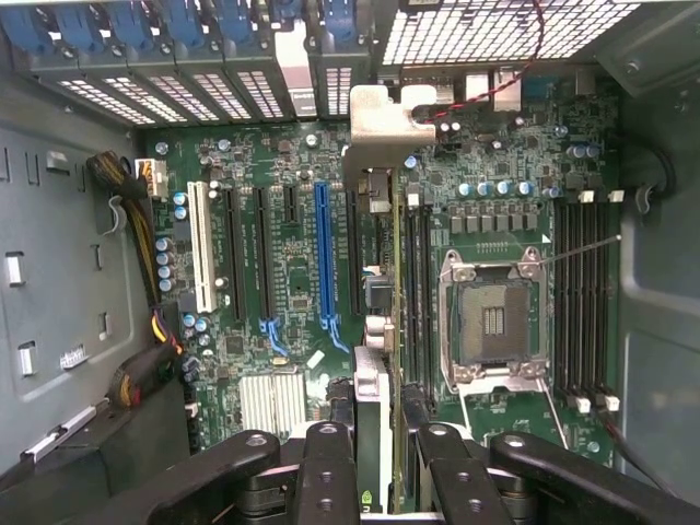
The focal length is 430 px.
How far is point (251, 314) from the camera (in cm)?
29.8
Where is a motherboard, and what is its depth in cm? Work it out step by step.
Position in the image: (278, 259)
Edges: (157, 261), (616, 271)
Span in pixels = √((616 − 157)² + (271 − 261)²) = 459 px
True span ≈ 31.9 cm
Distance = focal length × true span / span in pixels = 430 × 31.9 / 459 = 29.9 cm
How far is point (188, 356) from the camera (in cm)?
30.0
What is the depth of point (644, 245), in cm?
28.4
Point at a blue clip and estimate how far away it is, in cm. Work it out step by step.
Position in the image: (77, 22)
Edges: (61, 35), (95, 22)
Span in pixels = √((95 − 61)² + (35 − 22)²) = 36 px
True span ≈ 1.4 cm
Distance = focal length × true span / span in pixels = 430 × 1.4 / 36 = 16.7 cm
